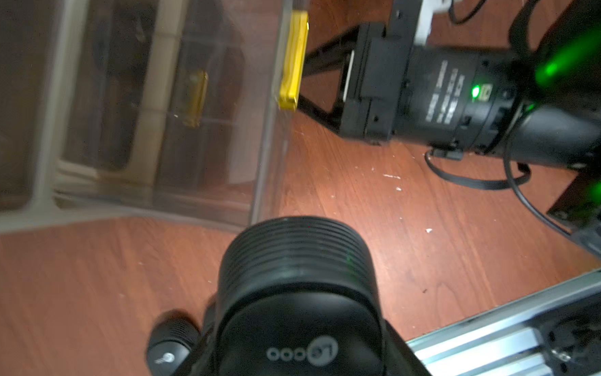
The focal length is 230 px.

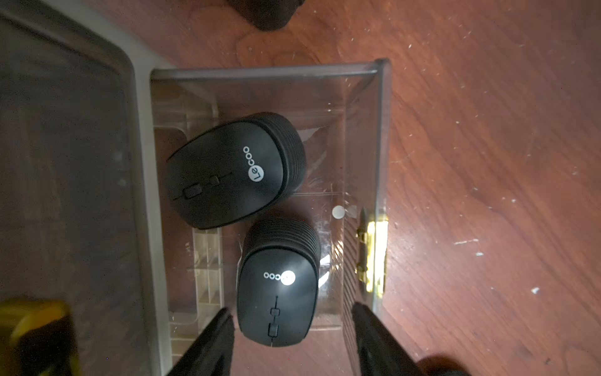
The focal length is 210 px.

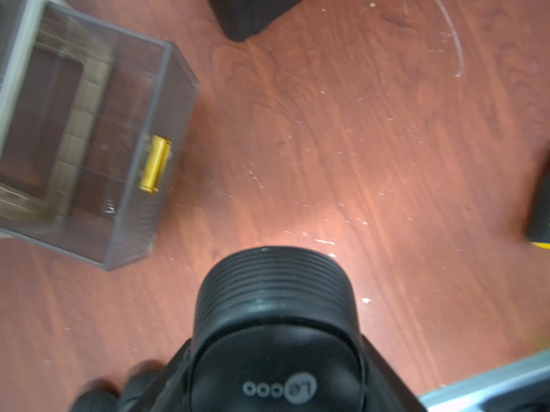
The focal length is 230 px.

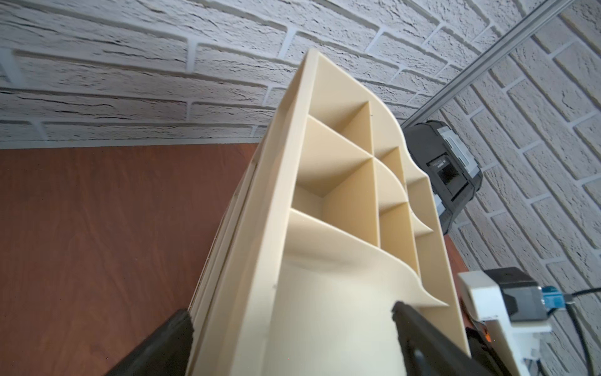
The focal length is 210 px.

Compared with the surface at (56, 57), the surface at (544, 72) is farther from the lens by 28.2 centimeters.
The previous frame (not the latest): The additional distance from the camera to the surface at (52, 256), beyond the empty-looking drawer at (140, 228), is 5.1 centimeters.
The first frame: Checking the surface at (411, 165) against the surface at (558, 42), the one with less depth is the surface at (558, 42).
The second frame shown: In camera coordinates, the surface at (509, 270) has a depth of 17.7 centimeters.
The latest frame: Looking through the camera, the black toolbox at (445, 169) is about 45.0 centimeters away.
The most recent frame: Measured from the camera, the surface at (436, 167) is 41.9 centimeters away.
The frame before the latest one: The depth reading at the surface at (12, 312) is 28.7 centimeters.
